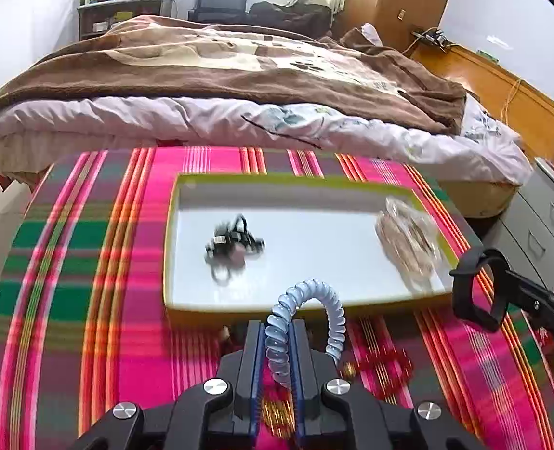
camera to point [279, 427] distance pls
Around 0.160 m.
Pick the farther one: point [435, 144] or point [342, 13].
Point [342, 13].
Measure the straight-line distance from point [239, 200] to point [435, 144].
Around 0.732 m.
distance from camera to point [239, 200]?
Around 0.309 m.
